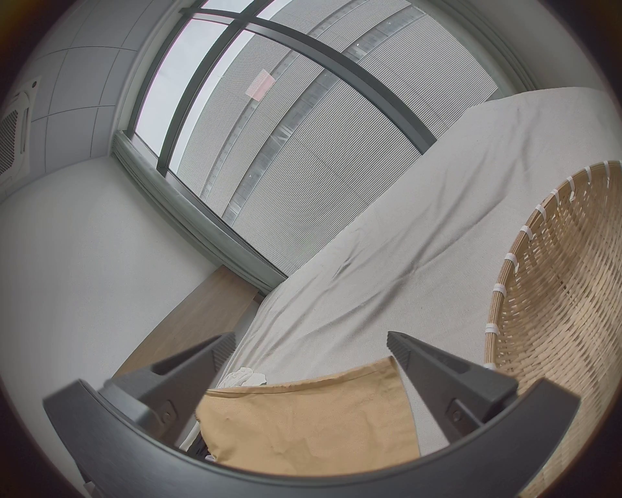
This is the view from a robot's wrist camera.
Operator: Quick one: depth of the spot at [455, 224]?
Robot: Approximately 26 cm.
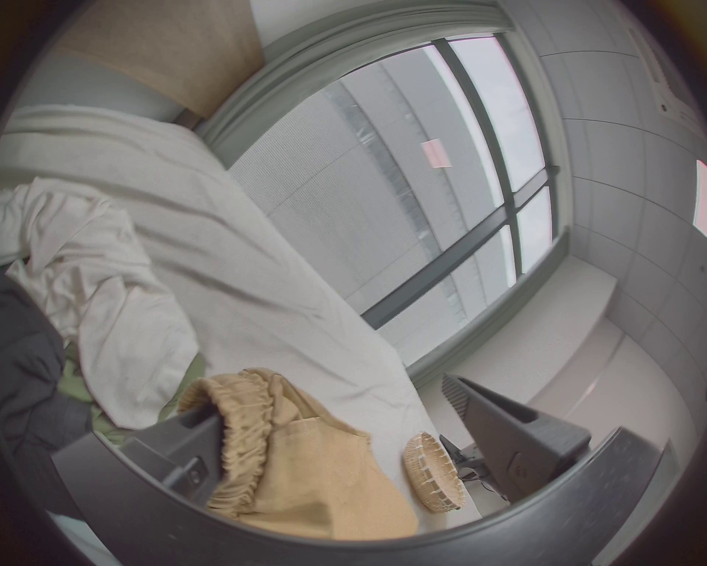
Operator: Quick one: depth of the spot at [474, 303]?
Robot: Approximately 154 cm.
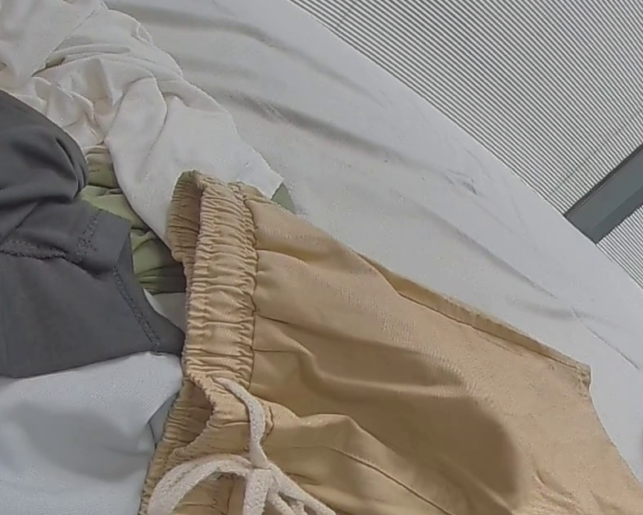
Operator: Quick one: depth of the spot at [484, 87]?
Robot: Approximately 116 cm.
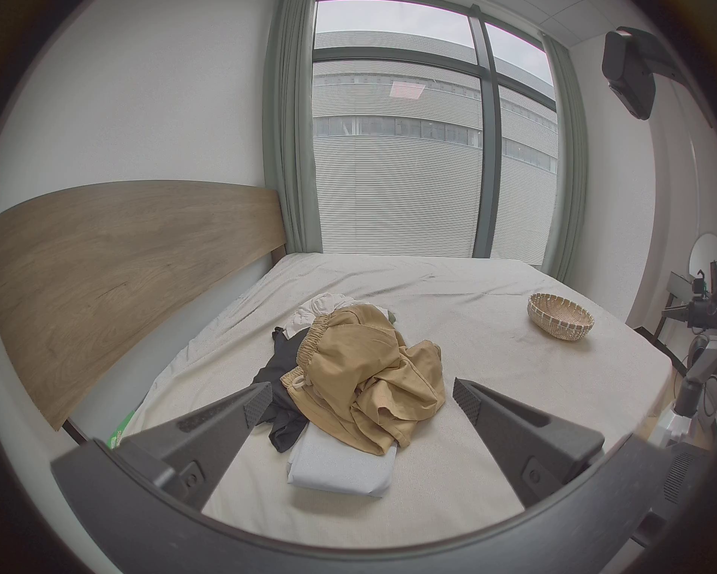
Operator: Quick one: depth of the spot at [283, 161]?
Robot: Approximately 113 cm.
